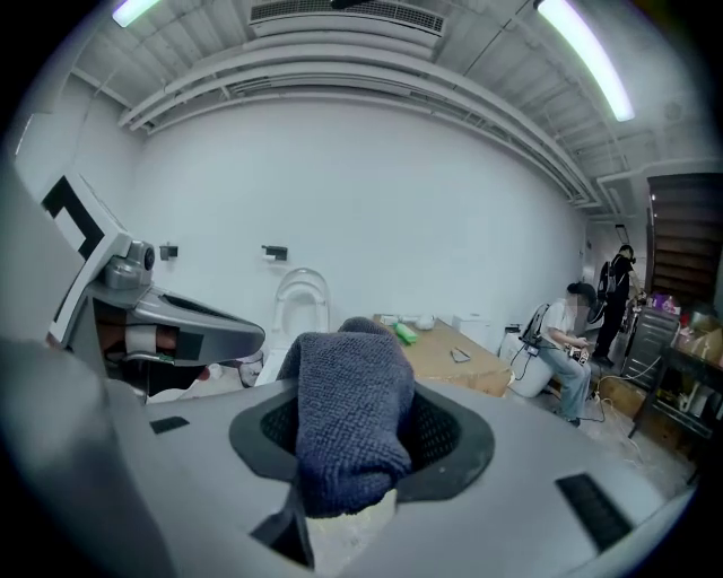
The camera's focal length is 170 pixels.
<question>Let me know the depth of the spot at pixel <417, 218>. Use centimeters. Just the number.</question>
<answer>123.6</answer>
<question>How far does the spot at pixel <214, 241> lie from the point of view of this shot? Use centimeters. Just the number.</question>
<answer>108.3</answer>
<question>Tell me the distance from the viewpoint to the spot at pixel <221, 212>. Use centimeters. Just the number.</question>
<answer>105.4</answer>
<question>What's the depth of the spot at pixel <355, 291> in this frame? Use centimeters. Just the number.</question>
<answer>127.9</answer>
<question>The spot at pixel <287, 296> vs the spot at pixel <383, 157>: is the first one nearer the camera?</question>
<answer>Yes</answer>
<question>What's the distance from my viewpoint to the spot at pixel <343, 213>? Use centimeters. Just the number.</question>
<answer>117.4</answer>
